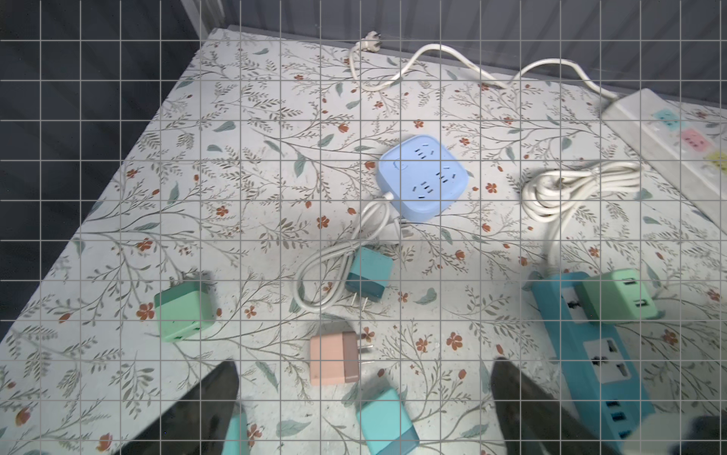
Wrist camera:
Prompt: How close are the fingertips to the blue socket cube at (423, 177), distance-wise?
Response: ~26.2 cm

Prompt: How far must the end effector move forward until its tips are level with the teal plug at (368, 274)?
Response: ~16.1 cm

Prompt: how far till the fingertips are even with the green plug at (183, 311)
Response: ~12.9 cm

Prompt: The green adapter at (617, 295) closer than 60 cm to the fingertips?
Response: Yes

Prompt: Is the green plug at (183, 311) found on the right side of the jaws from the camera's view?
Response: No

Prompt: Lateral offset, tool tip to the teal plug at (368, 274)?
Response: 0.7 cm right

